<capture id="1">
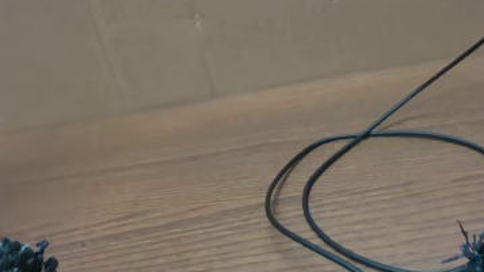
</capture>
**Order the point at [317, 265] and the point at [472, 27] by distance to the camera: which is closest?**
The point at [317, 265] is nearer.

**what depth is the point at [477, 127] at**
0.429 m.

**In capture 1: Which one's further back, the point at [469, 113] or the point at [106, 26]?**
The point at [106, 26], it's more distant.

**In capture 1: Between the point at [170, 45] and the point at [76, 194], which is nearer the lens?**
That's the point at [76, 194].

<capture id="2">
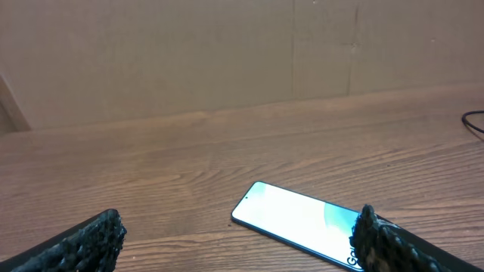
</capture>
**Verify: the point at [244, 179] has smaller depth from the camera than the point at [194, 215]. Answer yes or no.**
No

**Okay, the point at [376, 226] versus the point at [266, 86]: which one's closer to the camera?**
The point at [376, 226] is in front.

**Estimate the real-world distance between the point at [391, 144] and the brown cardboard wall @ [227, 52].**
Straight line: 0.390 m.

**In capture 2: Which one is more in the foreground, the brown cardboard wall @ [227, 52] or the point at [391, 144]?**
The closer one is the point at [391, 144].

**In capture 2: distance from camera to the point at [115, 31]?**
0.531 m from the camera.

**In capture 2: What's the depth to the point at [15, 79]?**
It's 0.564 m away.

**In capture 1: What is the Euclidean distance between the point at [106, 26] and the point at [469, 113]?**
The distance is about 0.493 m.

